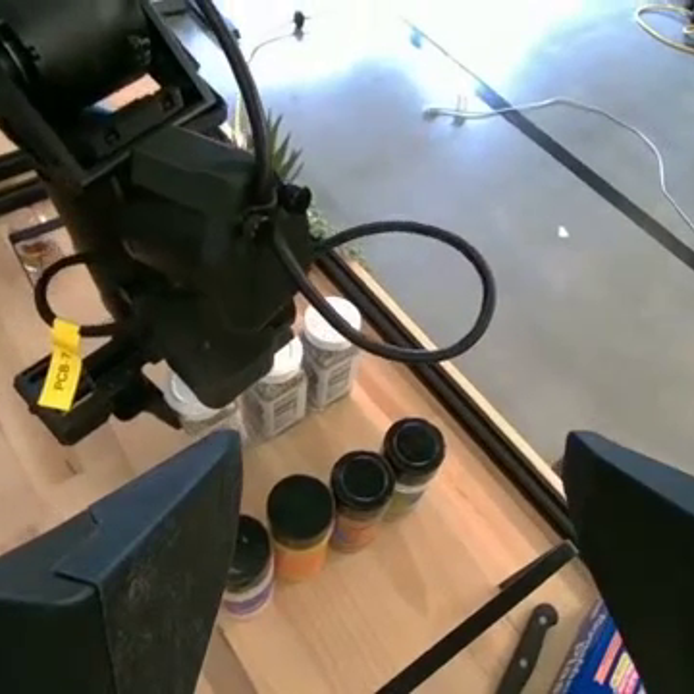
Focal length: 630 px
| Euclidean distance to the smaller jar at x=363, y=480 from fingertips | 0.321 metres |
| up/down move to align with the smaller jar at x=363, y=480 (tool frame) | 0.176 metres down |
